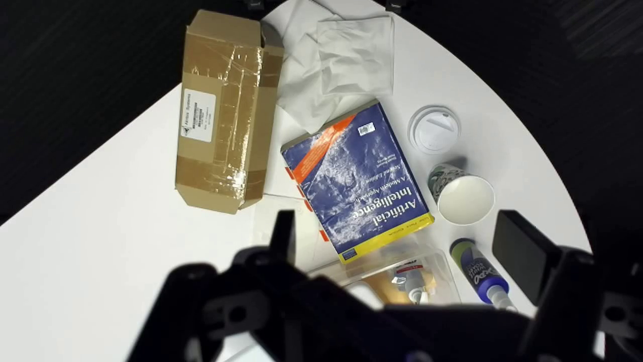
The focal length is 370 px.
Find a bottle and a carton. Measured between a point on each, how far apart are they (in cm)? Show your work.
Bottle: pixel (477, 268), depth ≈ 62.1 cm
Carton: pixel (226, 120), depth ≈ 57.9 cm
Difference in the image plane ≈ 47.7 cm
Depth difference = 62.1 - 57.9 = 4.2 cm
Distance = √(difference in the image plane² + depth difference²) = √(47.7² + 4.2²) = 47.9 cm
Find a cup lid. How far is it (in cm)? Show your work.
Position in the image: (434, 129)
Edges: (409, 129), (459, 129)
Apparent size = 459 - 409 = 50 px
Physical size ≈ 8.6 cm
Distance from the camera = focal length · physical size / apparent size = 370 · 8.6 / 50 = 63.6 cm
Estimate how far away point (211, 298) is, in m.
0.101
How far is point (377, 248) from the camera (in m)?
0.667
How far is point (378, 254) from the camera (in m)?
0.689
